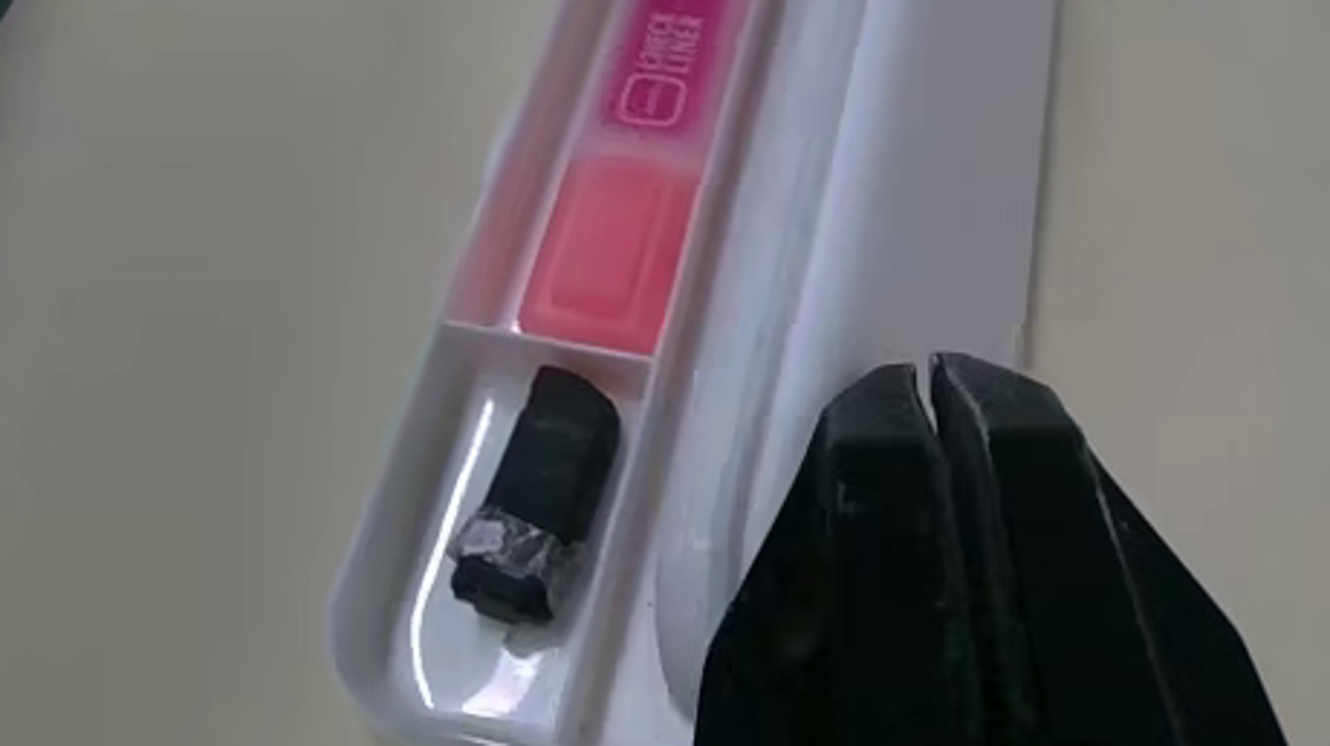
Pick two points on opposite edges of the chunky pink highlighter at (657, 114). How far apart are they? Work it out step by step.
Actual span ~ 2.6 cm
Edges: (589, 95), (717, 132)
Span in pixels = sqrt((717 - 589)**2 + (132 - 95)**2) = 133 px
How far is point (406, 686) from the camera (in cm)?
17.4
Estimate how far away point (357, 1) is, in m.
0.23
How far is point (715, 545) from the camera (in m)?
0.09
